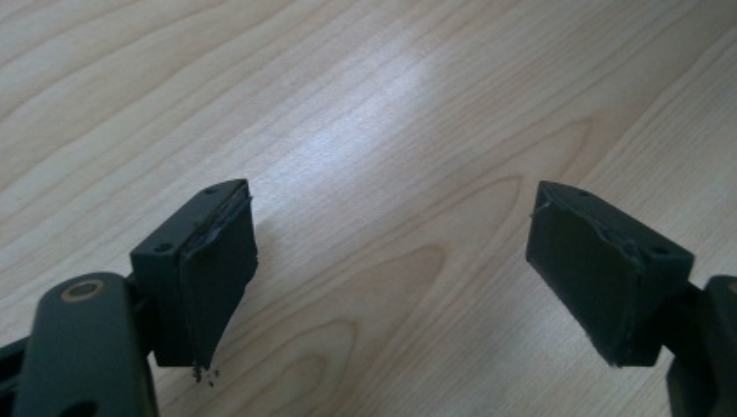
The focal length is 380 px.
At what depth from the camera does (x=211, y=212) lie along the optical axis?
8.1 cm

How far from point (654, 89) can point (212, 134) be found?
17.0 centimetres

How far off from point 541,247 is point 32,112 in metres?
0.153

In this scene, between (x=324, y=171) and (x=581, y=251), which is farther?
(x=324, y=171)

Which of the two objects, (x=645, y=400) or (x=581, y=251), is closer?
(x=581, y=251)

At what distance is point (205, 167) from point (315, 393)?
7.6 cm

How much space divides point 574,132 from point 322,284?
10.8cm

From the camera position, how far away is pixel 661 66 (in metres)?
0.155

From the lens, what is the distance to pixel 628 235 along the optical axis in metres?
0.071

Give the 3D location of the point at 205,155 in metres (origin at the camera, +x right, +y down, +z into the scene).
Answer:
(-0.051, -0.017, 0.119)

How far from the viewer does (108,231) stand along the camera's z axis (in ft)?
0.361

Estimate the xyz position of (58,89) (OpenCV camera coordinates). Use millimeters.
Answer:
(-97, -37, 116)

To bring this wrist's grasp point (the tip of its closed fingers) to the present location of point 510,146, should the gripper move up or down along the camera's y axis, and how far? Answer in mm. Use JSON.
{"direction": "up", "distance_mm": 18}

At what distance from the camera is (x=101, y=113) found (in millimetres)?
117

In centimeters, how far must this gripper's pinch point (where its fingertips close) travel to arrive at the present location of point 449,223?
3.1

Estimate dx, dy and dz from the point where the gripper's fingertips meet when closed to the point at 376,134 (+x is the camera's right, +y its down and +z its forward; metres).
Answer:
(-0.002, -0.021, 0.021)

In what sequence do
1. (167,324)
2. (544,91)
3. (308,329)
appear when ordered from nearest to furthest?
(167,324) < (308,329) < (544,91)

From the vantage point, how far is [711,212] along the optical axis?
5.64 inches

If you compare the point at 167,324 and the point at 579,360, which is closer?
the point at 167,324

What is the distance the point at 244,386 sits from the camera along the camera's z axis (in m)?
0.107

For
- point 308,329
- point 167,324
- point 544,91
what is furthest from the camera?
point 544,91

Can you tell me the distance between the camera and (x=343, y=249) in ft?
0.391

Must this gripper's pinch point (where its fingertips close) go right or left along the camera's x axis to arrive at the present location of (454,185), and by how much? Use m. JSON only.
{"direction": "right", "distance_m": 0.025}

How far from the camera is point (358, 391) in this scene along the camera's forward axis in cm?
11.1

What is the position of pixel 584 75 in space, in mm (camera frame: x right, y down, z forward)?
(85, -53, 148)

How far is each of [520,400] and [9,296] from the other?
0.151 meters
